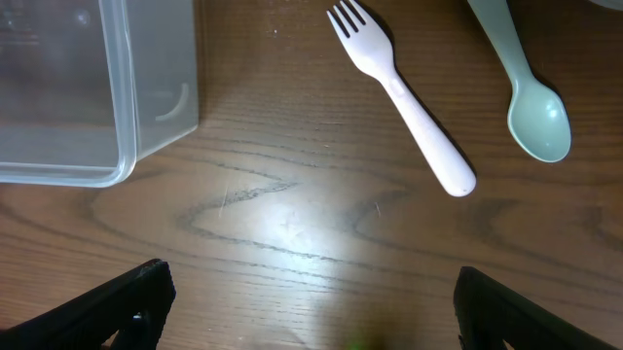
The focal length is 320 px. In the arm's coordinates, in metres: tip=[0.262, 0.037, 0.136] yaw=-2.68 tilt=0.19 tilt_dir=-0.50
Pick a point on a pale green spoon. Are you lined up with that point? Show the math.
Pale green spoon: pixel (531, 101)
Where the gripper would land: (330, 166)
Offset right in the image: about 0.127 m
Offset up in the image: about 0.051 m
Image right, in the arm's axes = (cos(yaw), sin(yaw)) = (cos(-2.68), sin(-2.68)) = (-0.895, -0.445)
Image up, in the arm's axes = (-sin(yaw), cos(yaw)) = (0.445, -0.895)
Move = offset right * image right + offset up * image up = 0.127 * (-0.895, -0.445) + 0.051 * (0.445, -0.895) = (-0.091, -0.102) m
Target = tip + move = (0.262, 0.037) + (-0.091, -0.102) = (0.171, -0.065) m
Distance to move = sqrt((-0.091)^2 + (-0.102)^2) = 0.137 m
Lined up (within 0.02 m)? 0.137 >= 0.02, so no
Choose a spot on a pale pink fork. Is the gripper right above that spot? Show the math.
Pale pink fork: pixel (404, 97)
Where the gripper would land: (330, 166)
Offset right in the image: about 0.049 m
Offset up in the image: about 0.052 m
Image right, in the arm's axes = (cos(yaw), sin(yaw)) = (cos(-2.68), sin(-2.68)) = (-0.895, -0.445)
Image up, in the arm's axes = (-sin(yaw), cos(yaw)) = (0.445, -0.895)
Move = offset right * image right + offset up * image up = 0.049 * (-0.895, -0.445) + 0.052 * (0.445, -0.895) = (-0.021, -0.068) m
Target = tip + move = (0.262, 0.037) + (-0.021, -0.068) = (0.241, -0.031) m
Distance to move = sqrt((-0.021)^2 + (-0.068)^2) = 0.071 m
Lined up (within 0.02 m)? 0.071 >= 0.02, so no
